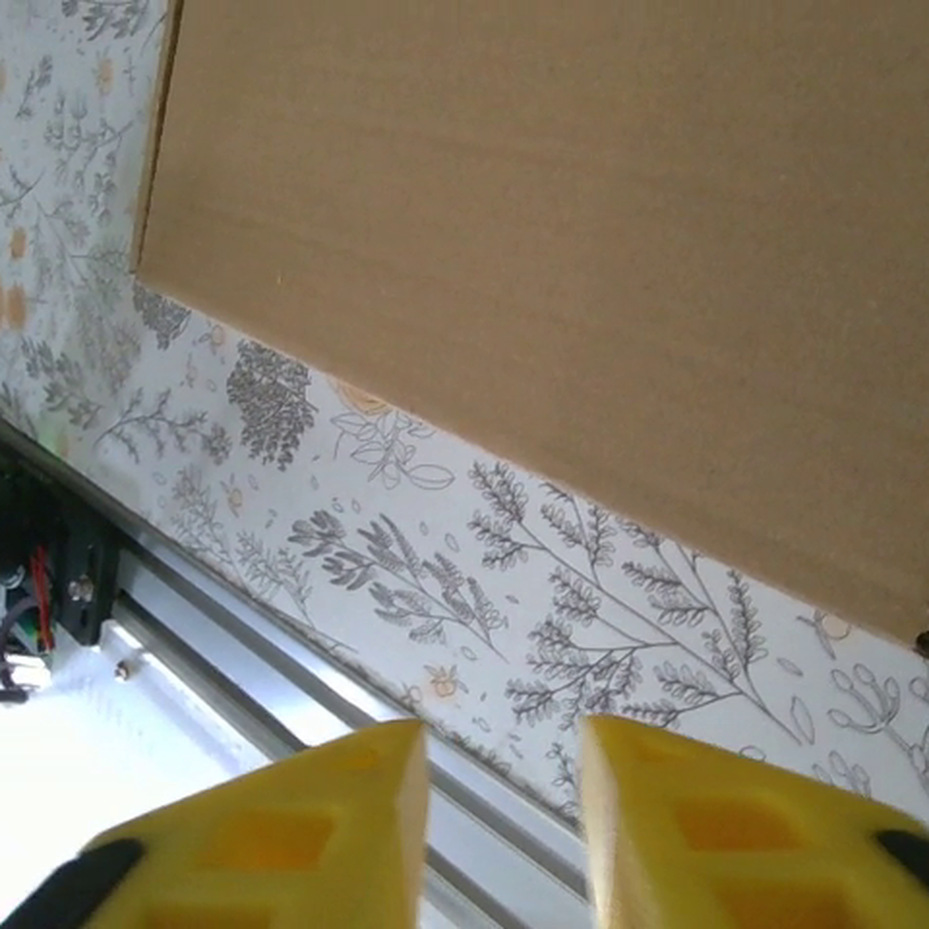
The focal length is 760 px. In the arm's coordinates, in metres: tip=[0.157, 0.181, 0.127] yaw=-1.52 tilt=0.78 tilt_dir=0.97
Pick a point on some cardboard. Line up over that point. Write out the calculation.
Cardboard: pixel (736, 266)
Where the gripper would land: (793, 606)
Offset right in the image ~ 0.007 m, after correcting for the viewing angle (in raw pixels, the point is left of the landing spot)
Offset up in the image ~ 0.072 m
Image right, in the arm's axes = (cos(yaw), sin(yaw)) = (cos(-1.52), sin(-1.52)) = (0.051, -0.999)
Image up, in the arm's axes = (-sin(yaw), cos(yaw)) = (0.999, 0.051)
Move = offset right * image right + offset up * image up = 0.007 * (0.051, -0.999) + 0.072 * (0.999, 0.051) = (0.072, -0.003) m
New position = tip + move = (0.157, 0.181) + (0.072, -0.003) = (0.229, 0.178) m
Distance to move = sqrt(0.072**2 + (-0.003)**2) = 0.072 m
Lined up to begin with (within 0.02 m)? 0.072 >= 0.02, so no
